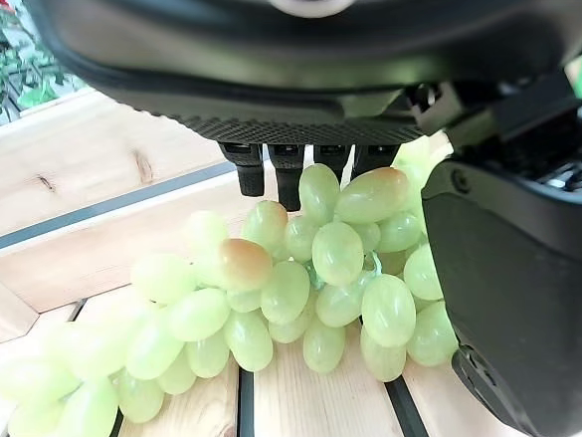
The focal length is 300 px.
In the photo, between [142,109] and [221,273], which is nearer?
[142,109]

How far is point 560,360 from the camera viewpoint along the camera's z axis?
5.3cm

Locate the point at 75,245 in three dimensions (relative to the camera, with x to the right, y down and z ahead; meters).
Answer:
(-0.163, 0.021, 0.234)

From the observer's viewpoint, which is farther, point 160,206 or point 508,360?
point 160,206

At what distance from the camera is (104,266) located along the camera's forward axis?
243mm

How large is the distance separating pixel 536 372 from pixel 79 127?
0.249 m

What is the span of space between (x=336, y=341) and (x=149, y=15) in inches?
5.39

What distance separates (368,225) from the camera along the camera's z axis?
129 mm

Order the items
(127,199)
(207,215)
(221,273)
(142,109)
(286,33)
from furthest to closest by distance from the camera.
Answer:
1. (127,199)
2. (207,215)
3. (221,273)
4. (142,109)
5. (286,33)

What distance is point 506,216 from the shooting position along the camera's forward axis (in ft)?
0.169

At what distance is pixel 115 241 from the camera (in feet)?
0.772

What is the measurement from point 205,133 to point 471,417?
0.143 meters

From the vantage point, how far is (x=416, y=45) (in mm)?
46

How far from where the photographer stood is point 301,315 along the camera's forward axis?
0.462ft

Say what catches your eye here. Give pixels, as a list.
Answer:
- grapes [296,286]

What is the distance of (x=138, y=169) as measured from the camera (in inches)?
8.43

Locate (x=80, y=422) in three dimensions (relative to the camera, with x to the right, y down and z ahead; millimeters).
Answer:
(-86, 83, 121)

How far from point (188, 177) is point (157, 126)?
0.037m
